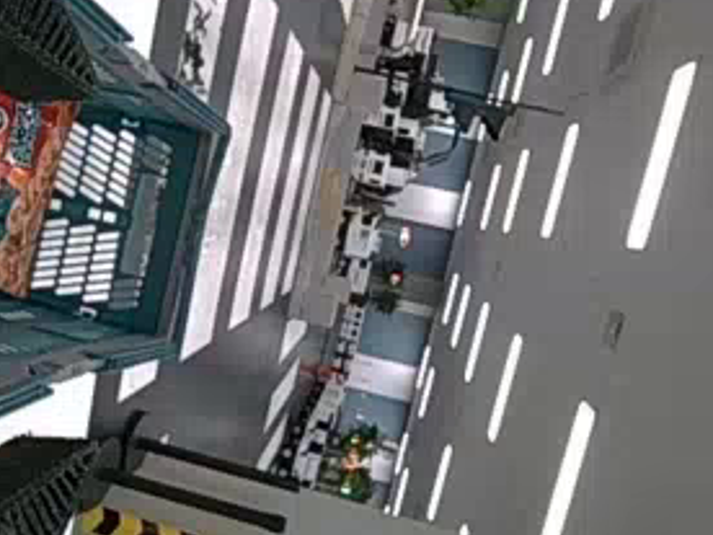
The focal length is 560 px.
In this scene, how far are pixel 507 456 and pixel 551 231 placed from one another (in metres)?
2.469

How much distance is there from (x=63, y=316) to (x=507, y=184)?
31.353 feet

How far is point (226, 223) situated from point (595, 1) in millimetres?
5655

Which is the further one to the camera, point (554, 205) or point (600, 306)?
point (554, 205)

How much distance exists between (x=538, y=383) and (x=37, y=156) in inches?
219.23

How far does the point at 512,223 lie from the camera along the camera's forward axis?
8.377 meters

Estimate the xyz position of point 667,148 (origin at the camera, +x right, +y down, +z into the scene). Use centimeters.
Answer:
(207.8, -80.0, 392.5)

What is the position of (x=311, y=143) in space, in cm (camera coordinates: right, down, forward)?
(-46.9, -125.9, 567.1)

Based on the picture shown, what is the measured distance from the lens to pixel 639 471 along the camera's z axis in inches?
129.43

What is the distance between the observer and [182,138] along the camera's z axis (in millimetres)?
463

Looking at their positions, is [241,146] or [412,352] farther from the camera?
[412,352]

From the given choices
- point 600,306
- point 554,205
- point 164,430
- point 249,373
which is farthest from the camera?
point 554,205

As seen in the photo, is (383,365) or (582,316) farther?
(383,365)

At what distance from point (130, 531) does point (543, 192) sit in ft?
20.073

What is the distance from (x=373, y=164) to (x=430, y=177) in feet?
19.667

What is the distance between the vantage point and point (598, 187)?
17.122 feet

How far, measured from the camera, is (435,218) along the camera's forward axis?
1509.9 cm

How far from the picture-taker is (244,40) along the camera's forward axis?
3.052 meters

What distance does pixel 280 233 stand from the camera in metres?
5.199

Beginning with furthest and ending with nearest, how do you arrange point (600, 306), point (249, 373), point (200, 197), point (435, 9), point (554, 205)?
point (435, 9) > point (554, 205) > point (249, 373) > point (600, 306) > point (200, 197)

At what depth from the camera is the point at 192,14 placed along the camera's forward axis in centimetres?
234.2

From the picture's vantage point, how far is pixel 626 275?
4139 mm

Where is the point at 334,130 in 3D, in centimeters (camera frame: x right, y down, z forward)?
(-27.9, -165.4, 676.8)
